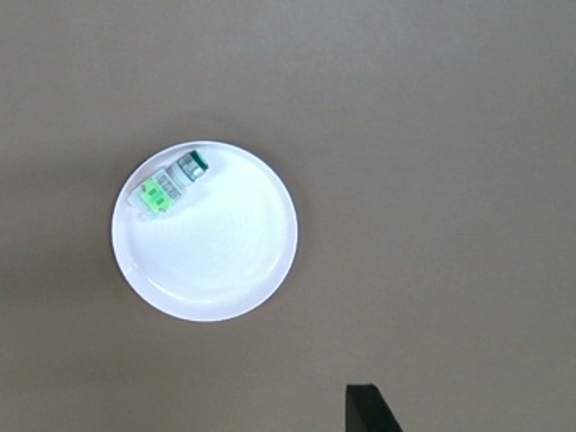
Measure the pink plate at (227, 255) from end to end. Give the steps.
Actual size: about 18.6 cm
Opposite edges: (111, 231), (298, 231)
Size in the image = 298 - 111 = 187 px
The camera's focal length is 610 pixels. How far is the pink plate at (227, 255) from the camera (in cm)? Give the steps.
Distance = focal length * actual size / size in the image = 610 * 18.6 / 187 = 60.7 cm
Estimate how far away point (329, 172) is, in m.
0.607
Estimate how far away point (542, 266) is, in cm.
61.6
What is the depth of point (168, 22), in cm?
58.7
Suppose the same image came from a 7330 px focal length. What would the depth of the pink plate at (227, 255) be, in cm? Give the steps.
Distance = focal length * actual size / size in the image = 7330 * 18.6 / 187 = 729.1 cm
